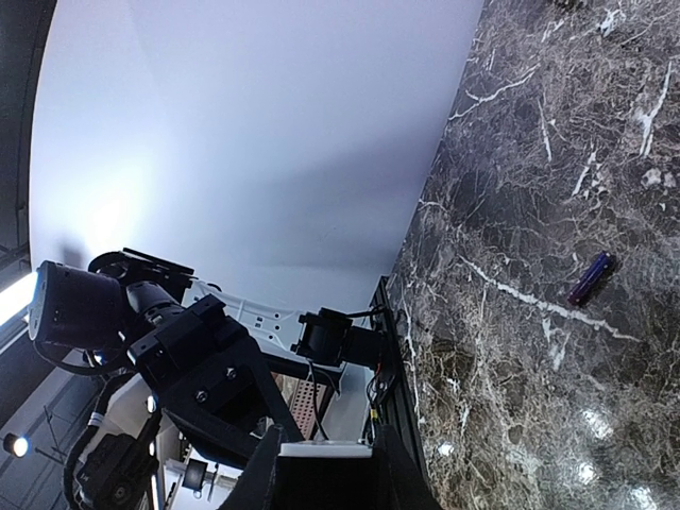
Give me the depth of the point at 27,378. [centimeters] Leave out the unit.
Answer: 264.7
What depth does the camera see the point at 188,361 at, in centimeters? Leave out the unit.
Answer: 18.5
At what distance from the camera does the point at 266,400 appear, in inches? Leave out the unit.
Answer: 7.1
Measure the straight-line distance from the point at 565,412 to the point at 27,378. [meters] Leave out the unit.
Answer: 4.201
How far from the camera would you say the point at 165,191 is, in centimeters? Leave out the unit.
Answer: 72.2
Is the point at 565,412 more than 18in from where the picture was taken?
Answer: No.
